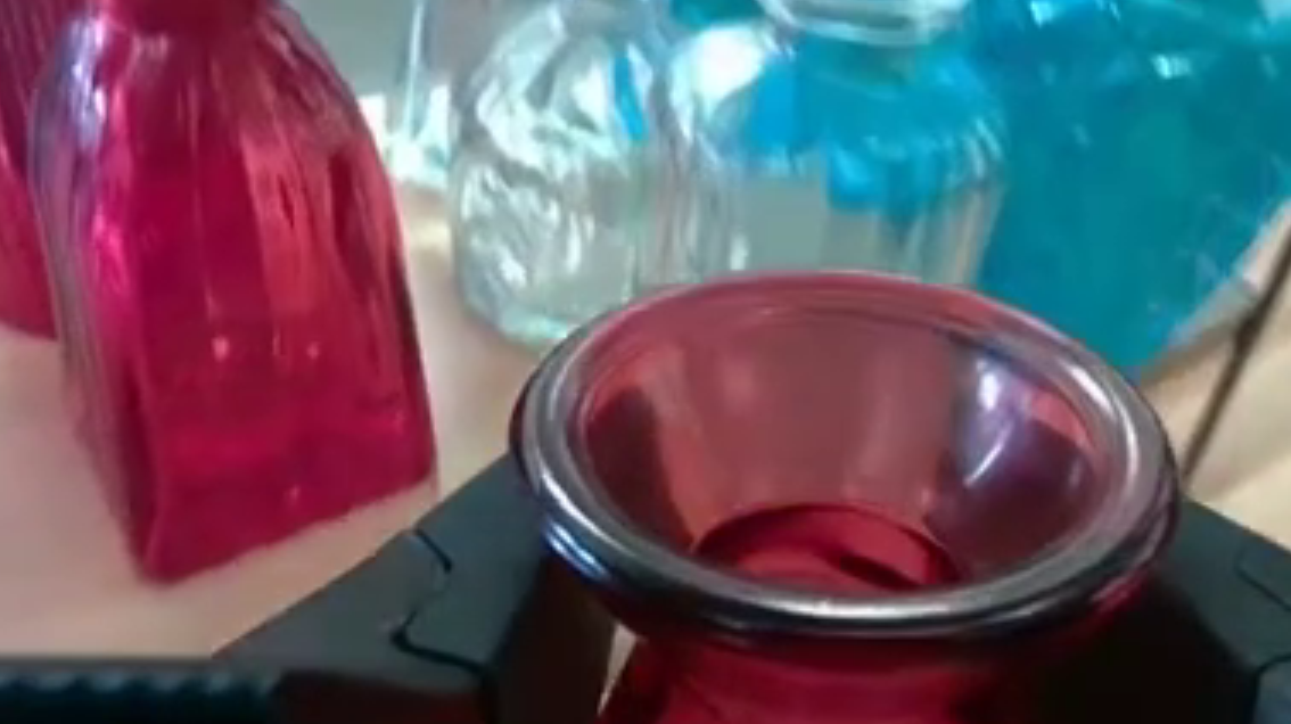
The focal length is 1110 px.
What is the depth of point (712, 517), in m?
0.086
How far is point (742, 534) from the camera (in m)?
0.086
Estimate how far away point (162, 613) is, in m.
0.173
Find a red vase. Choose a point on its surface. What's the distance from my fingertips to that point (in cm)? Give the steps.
Where the fingertips would meet: pixel (813, 445), depth ≈ 11.0 cm
Red vase: pixel (213, 192), depth ≈ 16.0 cm
Forward = object depth − fingertip depth = 16.0 − 11.0 = 5.0 cm
Right of the fingertips ≈ -8.2 cm
Down from the fingertips ≈ -2.8 cm
Distance = √(forward² + right² + down²) = √(5.0² + (-8.2)² + (-2.8)²) = 10.0 cm
